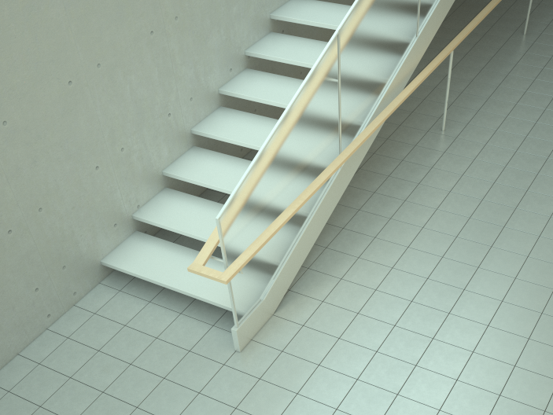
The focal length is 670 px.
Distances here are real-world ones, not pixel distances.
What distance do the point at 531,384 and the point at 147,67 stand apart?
3.92 metres

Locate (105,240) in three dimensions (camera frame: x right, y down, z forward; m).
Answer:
(-1.44, 0.29, 5.92)

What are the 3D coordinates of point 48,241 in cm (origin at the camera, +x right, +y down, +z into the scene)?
(-174, 27, 538)

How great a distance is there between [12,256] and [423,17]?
4116 mm

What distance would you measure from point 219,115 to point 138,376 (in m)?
2.82

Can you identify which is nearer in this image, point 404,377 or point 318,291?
point 404,377

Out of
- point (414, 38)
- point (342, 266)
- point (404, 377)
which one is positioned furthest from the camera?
point (414, 38)

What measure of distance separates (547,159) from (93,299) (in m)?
4.60

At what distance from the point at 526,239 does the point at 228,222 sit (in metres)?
2.86

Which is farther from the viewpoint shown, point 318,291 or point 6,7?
point 318,291

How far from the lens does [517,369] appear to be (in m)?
4.69

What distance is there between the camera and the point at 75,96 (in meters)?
5.42

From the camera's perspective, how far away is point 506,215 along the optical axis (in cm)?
629

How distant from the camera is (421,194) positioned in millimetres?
6682

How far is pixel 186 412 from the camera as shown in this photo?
4.61 m

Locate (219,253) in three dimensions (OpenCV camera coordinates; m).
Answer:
(-0.51, 0.41, 6.15)

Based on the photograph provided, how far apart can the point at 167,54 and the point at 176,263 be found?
1699 millimetres

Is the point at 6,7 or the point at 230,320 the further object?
the point at 230,320

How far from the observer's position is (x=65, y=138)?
539cm

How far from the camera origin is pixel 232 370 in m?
4.92

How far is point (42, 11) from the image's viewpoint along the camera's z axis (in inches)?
200

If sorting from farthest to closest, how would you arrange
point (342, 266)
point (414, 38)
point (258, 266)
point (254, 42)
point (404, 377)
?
point (254, 42) > point (414, 38) > point (342, 266) > point (258, 266) > point (404, 377)

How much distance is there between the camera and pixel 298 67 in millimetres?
8112
